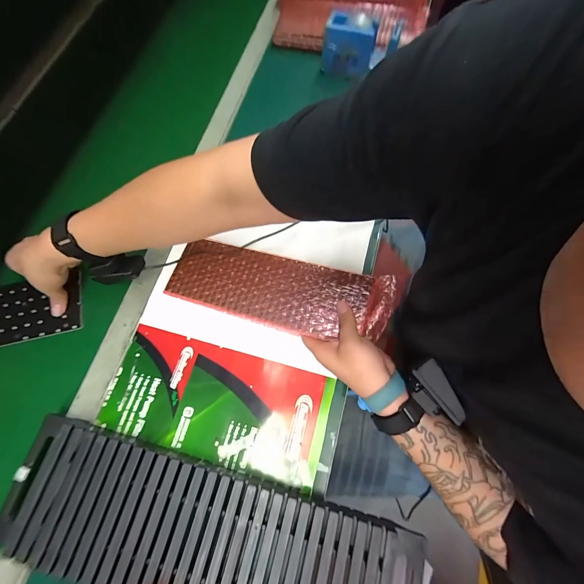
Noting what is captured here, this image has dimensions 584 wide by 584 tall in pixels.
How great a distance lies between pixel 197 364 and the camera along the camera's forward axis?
39.9 centimetres

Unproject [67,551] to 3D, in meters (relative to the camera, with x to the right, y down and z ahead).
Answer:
(-0.238, 0.276, 0.309)

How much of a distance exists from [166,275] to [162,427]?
206 millimetres

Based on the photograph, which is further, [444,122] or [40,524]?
[40,524]

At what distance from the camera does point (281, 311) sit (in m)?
0.381

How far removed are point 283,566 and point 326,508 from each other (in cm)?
7.1

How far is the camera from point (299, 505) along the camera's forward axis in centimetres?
31.9

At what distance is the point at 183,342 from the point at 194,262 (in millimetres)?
115

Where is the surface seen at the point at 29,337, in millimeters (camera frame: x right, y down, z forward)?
(-381, 66, 423)

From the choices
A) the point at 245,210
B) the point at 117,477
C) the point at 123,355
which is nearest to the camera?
the point at 245,210

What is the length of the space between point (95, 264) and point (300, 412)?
318 mm

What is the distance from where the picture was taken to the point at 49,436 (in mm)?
360

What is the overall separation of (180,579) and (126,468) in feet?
0.408

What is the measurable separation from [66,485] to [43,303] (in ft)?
0.849

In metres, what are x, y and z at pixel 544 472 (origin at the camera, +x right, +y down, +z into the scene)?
(0.178, 0.127, 0.205)

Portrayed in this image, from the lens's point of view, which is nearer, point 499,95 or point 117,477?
point 499,95

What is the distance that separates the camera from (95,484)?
1.088ft

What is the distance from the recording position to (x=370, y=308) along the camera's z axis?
0.370 meters

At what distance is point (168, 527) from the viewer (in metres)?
0.315

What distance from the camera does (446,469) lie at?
1.036 ft

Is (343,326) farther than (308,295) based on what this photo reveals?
No

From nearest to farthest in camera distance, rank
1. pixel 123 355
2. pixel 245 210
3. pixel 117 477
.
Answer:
pixel 245 210 < pixel 117 477 < pixel 123 355

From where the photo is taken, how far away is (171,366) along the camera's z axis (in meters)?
0.397
